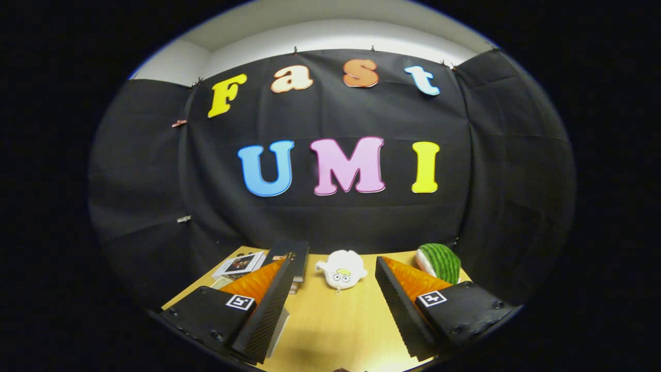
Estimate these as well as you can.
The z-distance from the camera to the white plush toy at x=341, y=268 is 55.3cm.
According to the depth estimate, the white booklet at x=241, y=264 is 56.4cm from the camera.
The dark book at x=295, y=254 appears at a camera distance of 63.9cm.
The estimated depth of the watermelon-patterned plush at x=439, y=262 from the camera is 43.5cm.
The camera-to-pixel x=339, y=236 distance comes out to 91.0cm.
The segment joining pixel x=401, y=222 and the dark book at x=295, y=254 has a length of 58.9cm.
